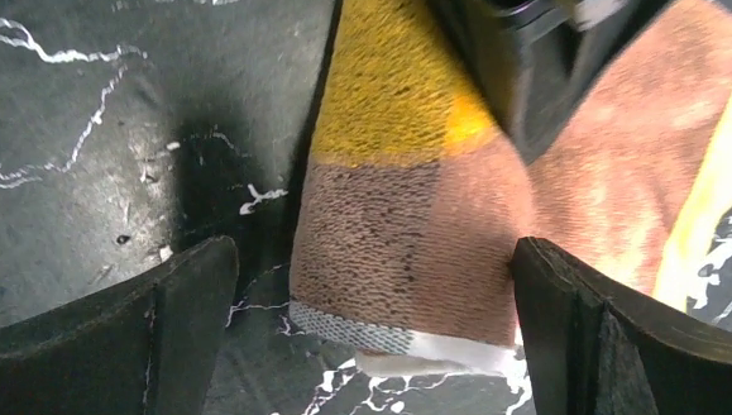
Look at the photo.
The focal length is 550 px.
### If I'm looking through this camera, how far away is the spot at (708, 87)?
0.177 m.

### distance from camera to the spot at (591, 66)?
0.149 m.

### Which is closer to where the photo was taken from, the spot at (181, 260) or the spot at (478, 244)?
The spot at (181, 260).

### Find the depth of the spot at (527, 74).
0.123 m.

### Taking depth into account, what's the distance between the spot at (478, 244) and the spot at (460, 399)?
0.088 m.

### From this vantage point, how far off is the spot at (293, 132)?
0.180 m.

